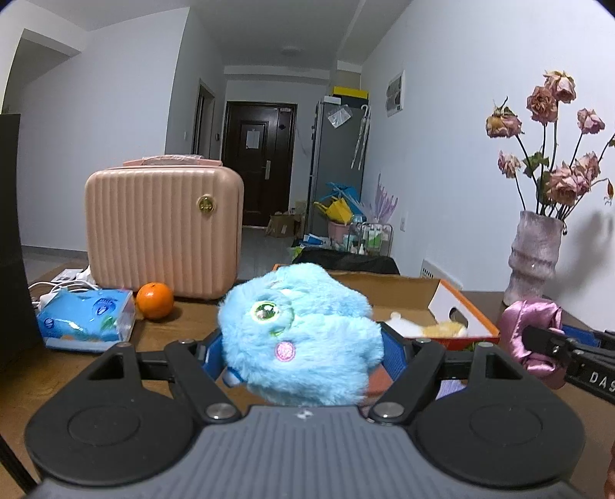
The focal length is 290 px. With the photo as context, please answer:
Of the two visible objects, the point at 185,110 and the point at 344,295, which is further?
the point at 185,110

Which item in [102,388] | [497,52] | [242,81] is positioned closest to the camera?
[102,388]

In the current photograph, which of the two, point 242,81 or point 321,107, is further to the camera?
point 242,81

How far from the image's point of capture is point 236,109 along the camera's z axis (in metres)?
4.166

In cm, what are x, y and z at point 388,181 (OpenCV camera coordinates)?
(66.5, -61.3, 220.9)

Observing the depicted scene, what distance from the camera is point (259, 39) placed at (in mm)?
2811

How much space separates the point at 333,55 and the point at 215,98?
1773mm

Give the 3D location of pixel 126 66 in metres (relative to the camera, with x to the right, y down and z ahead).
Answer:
(-1.781, -1.897, 1.958)

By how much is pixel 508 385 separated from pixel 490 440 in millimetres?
25

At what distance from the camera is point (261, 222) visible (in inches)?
188.23

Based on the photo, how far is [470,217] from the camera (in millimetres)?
1111

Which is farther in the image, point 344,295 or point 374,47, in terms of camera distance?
point 374,47

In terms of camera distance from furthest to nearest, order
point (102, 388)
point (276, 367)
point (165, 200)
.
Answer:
1. point (165, 200)
2. point (276, 367)
3. point (102, 388)

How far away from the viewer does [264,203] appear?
469.1cm

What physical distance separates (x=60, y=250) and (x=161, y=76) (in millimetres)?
2216

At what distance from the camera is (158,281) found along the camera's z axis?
1.513ft

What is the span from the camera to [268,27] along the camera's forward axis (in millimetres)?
2468

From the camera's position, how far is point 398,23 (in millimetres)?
1790

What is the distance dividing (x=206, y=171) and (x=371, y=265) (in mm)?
983

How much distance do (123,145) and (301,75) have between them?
2946 millimetres

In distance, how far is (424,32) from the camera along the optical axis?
4.480ft

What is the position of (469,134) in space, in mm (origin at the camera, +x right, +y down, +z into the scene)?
(751, -566, 1081)

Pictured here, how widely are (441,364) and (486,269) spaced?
112.8cm
